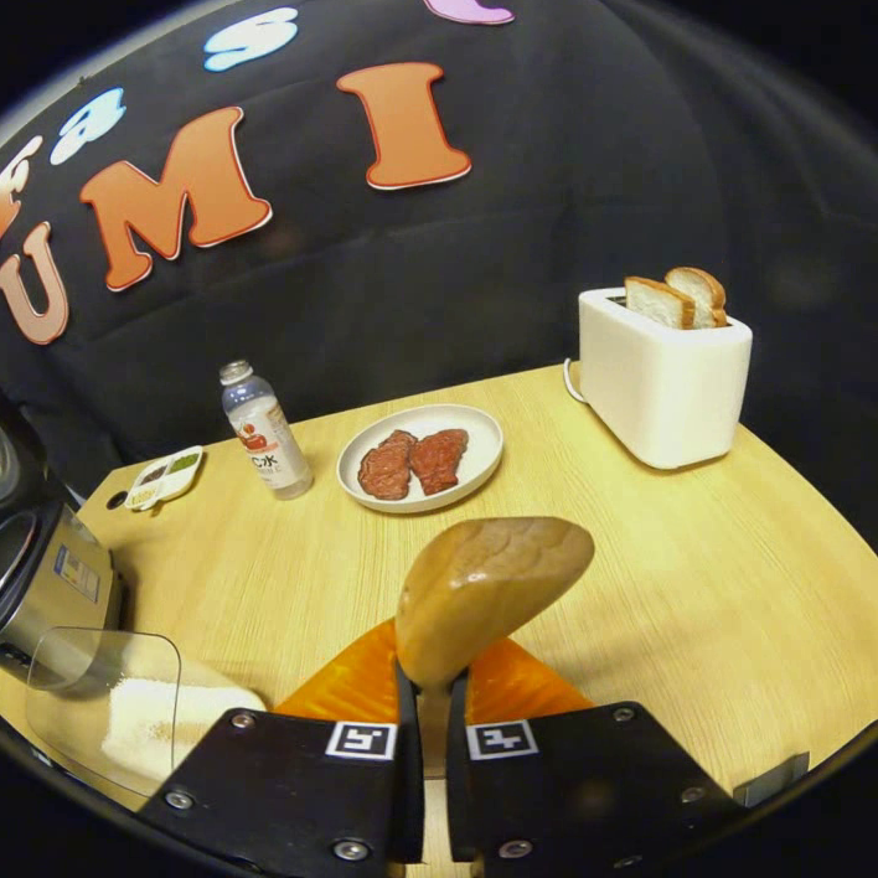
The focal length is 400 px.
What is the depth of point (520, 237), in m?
0.496
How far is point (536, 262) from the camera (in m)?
0.518
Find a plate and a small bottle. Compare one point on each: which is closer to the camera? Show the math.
Plate: pixel (421, 421), depth ≈ 50.4 cm
Small bottle: pixel (256, 414), depth ≈ 39.3 cm
Compare the depths: 39.3 < 50.4
Closer to the camera: small bottle
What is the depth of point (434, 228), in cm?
49.0
